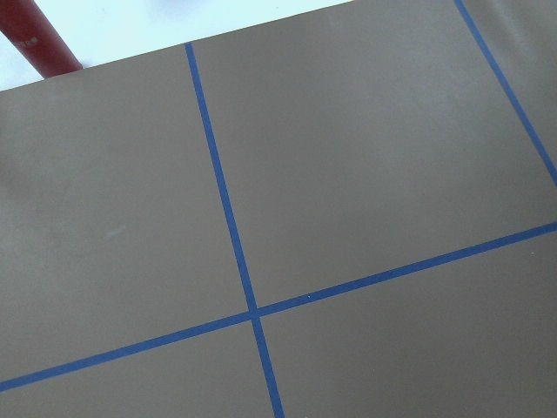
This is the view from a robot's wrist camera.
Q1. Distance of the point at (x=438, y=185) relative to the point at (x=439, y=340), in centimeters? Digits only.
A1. 18.1

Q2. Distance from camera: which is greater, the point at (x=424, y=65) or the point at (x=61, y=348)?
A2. point at (x=424, y=65)

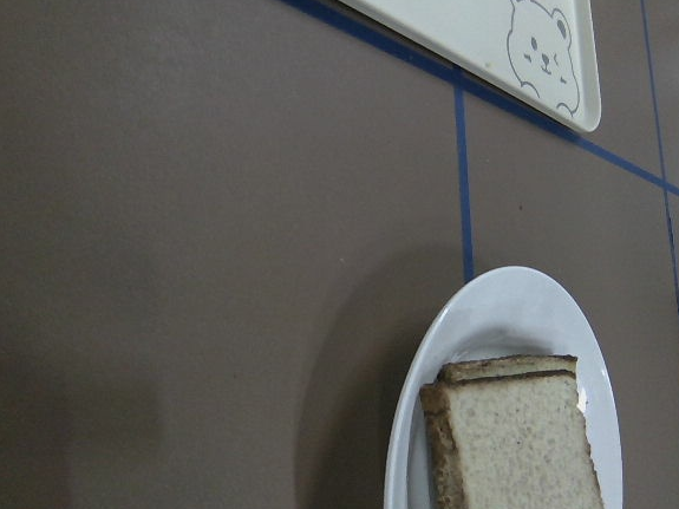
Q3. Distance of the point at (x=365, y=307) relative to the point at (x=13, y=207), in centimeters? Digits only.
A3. 15.5

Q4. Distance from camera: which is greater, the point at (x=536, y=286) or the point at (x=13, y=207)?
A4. point at (x=536, y=286)

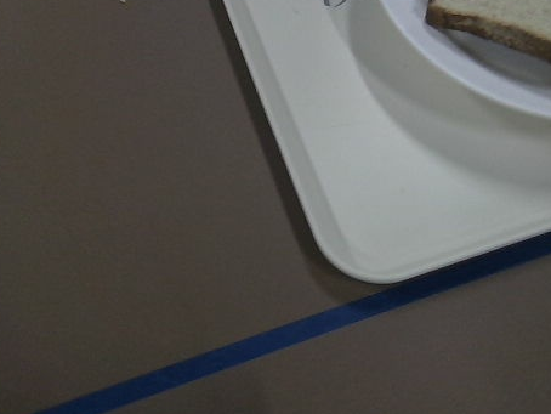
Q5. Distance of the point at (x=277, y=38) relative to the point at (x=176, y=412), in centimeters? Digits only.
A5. 21.5

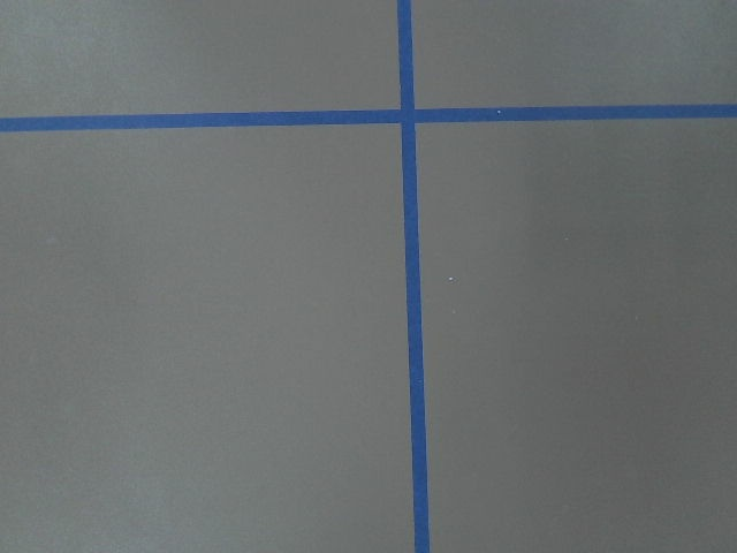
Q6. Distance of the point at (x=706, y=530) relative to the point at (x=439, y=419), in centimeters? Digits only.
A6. 20.6

